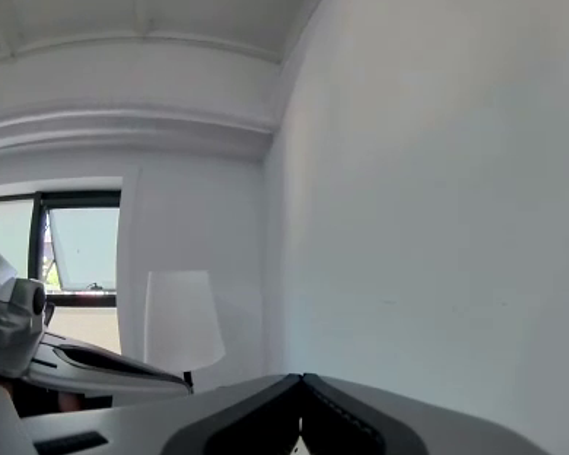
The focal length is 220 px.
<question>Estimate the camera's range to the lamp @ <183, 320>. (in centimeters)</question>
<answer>35.0 cm</answer>
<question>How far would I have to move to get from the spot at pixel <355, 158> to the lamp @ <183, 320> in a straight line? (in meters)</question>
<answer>0.611 m</answer>
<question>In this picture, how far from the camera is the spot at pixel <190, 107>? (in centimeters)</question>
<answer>123.1 cm</answer>
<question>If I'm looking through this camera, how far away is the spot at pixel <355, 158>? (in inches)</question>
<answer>25.3 in</answer>
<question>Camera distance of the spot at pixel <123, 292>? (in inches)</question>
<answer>51.6 in</answer>
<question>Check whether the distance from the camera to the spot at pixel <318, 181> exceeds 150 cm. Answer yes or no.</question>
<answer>no</answer>
